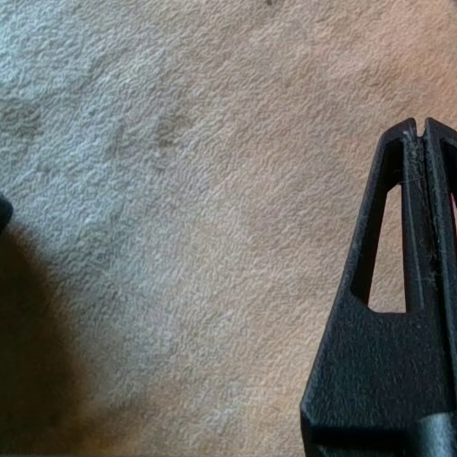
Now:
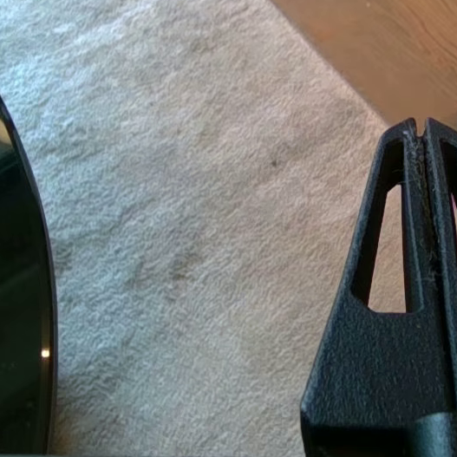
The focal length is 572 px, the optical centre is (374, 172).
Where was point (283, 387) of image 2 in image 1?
[289, 264]
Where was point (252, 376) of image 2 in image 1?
[256, 254]
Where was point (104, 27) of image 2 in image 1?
out of view
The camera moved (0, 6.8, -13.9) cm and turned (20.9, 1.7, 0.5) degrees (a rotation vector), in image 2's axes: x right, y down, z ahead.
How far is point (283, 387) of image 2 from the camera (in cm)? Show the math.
Same point in image 1: (289, 264)
Lens distortion: small
With the camera's turn undone = (289, 264) rotated by (-20.9, -1.7, -0.5) degrees = (260, 505)
Parallax in y = 505 − 387 = 118 px
Pixels from centre = 505 − 172 = 333 px
Depth = (focal length × move down − pixels from centre × move ahead) / parallax = (572 × 6.8 − 333 × (-13.9)) / 118 = (3889.6 − (-4628.7)) / 118 = 8518.3 / 118 = 72.2 cm
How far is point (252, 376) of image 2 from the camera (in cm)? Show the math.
Same point in image 1: (256, 254)
Lens distortion: small
With the camera's turn undone = (256, 254) rotated by (-20.9, -1.7, -0.5) degrees = (223, 493)
Parallax in y = 493 − 376 = 117 px
Pixels from centre = 493 − 172 = 321 px
Depth = (focal length × move down − pixels from centre × move ahead) / parallax = (572 × 6.8 − 321 × (-13.9)) / 117 = (3889.6 − (-4461.9)) / 117 = 8351.5 / 117 = 71.4 cm
